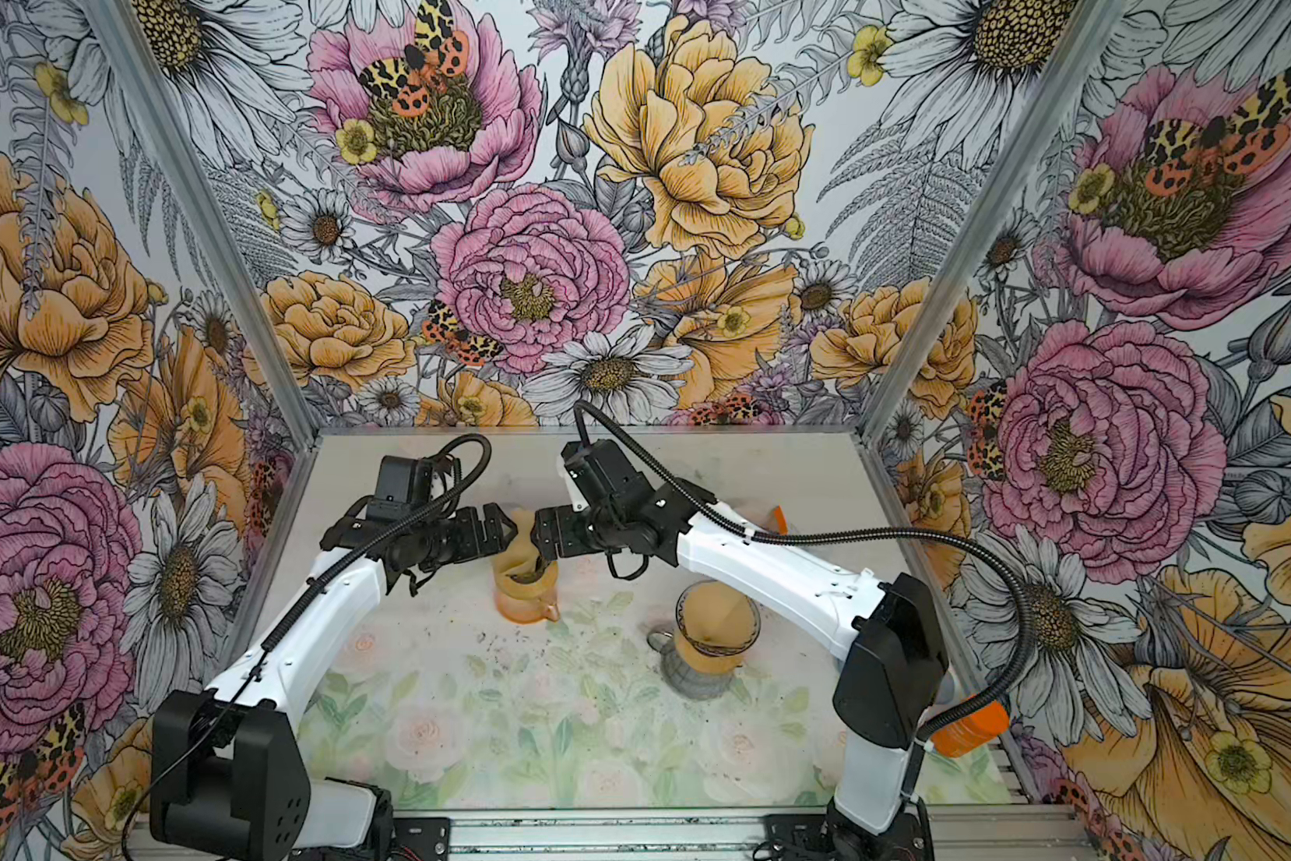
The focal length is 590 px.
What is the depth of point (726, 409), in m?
1.26
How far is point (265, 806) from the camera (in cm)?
41.5
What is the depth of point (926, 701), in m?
0.50
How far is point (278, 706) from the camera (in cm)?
43.7
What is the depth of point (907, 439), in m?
1.17
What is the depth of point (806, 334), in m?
1.12
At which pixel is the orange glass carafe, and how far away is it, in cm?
(522, 611), 97.3 cm
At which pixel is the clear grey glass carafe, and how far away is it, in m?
(659, 633), 0.869 m
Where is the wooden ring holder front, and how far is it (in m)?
(691, 658), 0.808 m
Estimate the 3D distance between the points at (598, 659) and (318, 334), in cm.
77.7
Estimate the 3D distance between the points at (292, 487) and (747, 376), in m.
0.96
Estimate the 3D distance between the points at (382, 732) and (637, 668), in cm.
38.6
